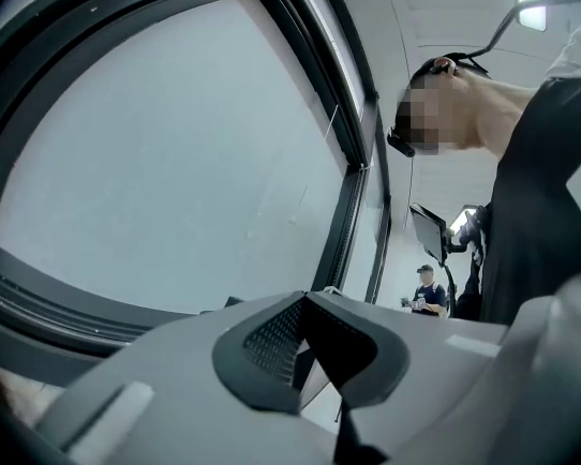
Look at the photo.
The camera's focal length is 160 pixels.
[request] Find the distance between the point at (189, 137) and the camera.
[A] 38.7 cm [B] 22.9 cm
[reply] [B]
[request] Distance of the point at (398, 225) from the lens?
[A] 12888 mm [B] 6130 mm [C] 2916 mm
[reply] [C]
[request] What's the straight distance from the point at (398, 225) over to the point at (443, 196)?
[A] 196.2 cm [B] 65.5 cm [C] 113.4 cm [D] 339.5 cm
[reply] [C]
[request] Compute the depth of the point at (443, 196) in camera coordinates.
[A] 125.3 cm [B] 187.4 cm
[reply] [B]
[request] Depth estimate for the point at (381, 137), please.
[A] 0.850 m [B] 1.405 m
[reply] [B]
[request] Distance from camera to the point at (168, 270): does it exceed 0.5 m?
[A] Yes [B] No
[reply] [B]
